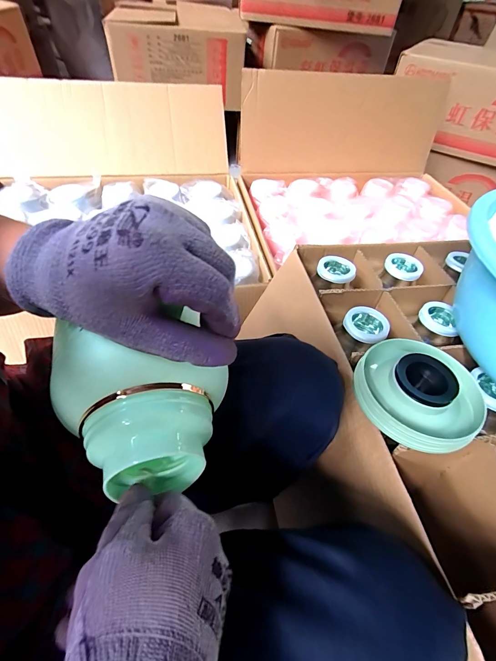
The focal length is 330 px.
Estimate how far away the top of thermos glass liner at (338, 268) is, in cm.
52.7
